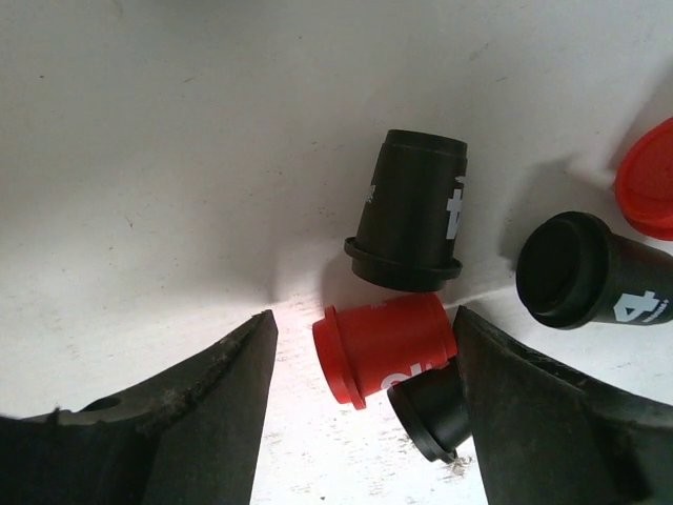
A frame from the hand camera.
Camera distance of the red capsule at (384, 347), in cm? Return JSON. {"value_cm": 12.9}
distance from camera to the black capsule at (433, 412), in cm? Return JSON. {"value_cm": 13.7}
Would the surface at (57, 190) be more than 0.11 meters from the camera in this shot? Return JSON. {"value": true}
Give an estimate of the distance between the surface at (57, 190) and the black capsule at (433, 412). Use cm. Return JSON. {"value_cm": 15.3}
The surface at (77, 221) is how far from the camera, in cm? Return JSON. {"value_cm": 15.0}
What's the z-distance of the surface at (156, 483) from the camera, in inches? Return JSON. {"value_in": 2.5}
